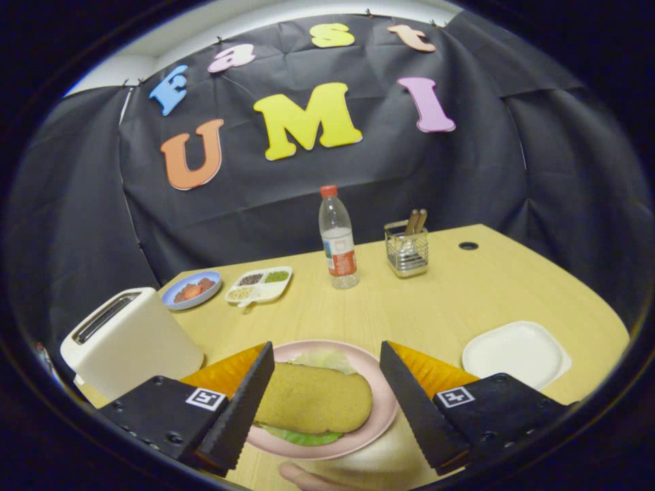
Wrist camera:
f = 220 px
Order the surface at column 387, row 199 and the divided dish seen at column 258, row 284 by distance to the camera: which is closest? The divided dish seen at column 258, row 284
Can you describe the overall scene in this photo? A two-jawed gripper reaches over a light wooden table holding several food and kitchen items, including bread with lettuce on a plate, a toaster and a bottle. Behind the table hangs a dark cloth backdrop decorated with colorful letters.
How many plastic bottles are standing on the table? There is one bottle on the table.
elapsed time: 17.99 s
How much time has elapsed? The elapsed time is 17.99 s.
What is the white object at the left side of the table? A toaster
